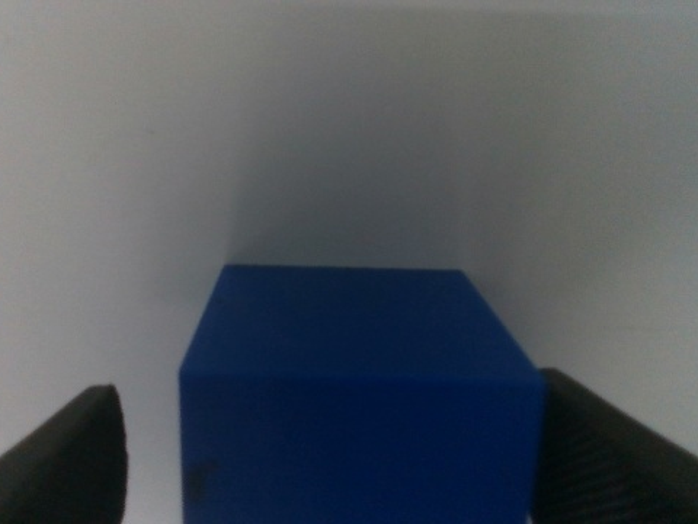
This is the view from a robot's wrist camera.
Estimate the distance that separates the spot at column 294, row 270 and the spot at column 90, row 478. Answer in centimeters.
6.5 cm.
How far back from the lens is the spot at column 470, row 399? Answer in centimeters.
10.4 cm.
From the viewpoint of this shot, is the spot at column 7, row 134 under 8 cm away?
No.
Give me the depth of the spot at column 294, row 270. Answer in centimeters.
15.0 cm.
Quick one: how much further out is the spot at column 500, row 176 than the spot at column 90, row 478? Answer in centimeters.
5.0 cm.
